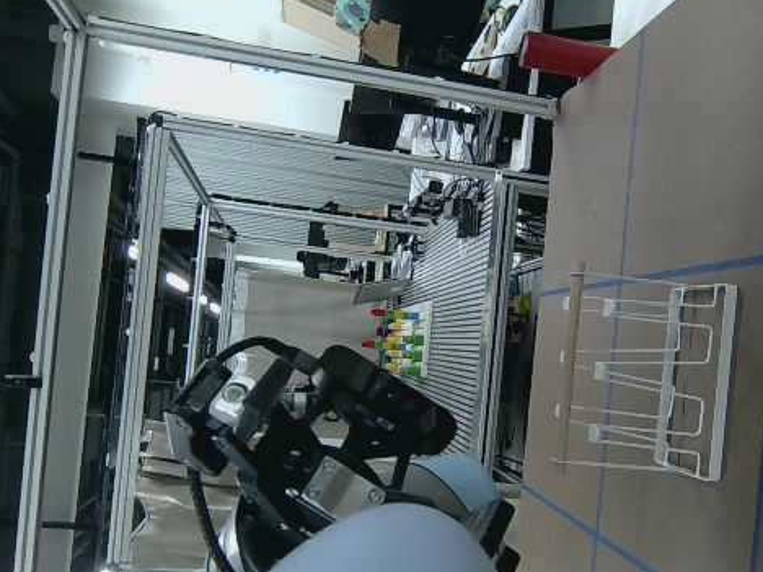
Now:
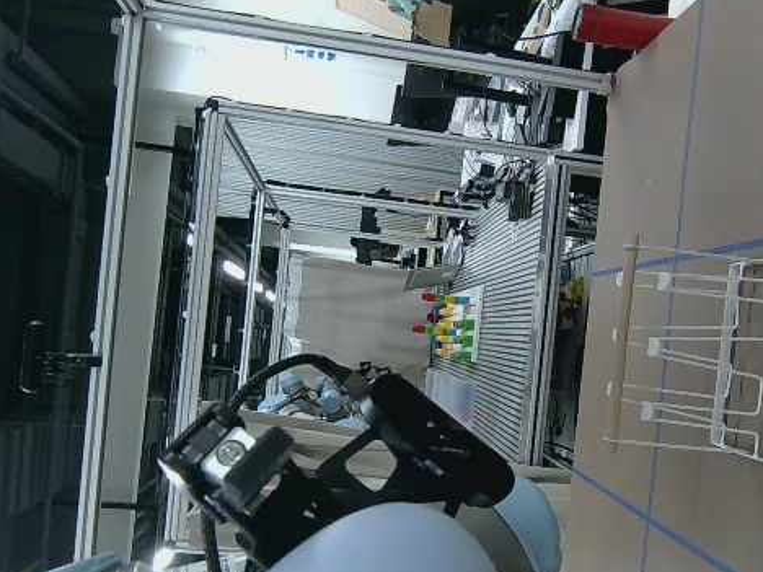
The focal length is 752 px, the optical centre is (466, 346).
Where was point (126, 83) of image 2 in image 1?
[68, 96]
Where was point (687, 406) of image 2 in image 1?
[632, 427]
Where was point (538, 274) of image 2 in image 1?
[487, 290]
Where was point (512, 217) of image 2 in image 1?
[461, 234]
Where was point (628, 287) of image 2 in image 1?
[575, 312]
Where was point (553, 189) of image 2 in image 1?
[501, 208]
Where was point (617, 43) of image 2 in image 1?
[562, 70]
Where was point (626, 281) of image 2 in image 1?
[573, 306]
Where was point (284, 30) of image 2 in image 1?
[230, 49]
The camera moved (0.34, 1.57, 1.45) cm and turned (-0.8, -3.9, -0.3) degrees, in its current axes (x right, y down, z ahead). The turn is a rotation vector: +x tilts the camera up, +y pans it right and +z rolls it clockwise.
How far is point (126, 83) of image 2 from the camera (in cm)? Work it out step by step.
Same point in image 1: (68, 96)
Lens distortion: small
With the camera's turn undone = (68, 96) rotated by (0.8, 3.9, 0.3) degrees = (131, 91)
Parallax in y = 91 - 83 = 8 px, too small to triangulate
Depth: about 151.7 cm
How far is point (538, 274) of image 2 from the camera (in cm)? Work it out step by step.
Same point in image 1: (487, 290)
Lens distortion: small
With the camera's turn undone = (487, 290) rotated by (0.8, 3.9, 0.3) degrees = (539, 279)
Parallax in y = 279 - 274 = 5 px, too small to triangulate
Depth: about 213.4 cm
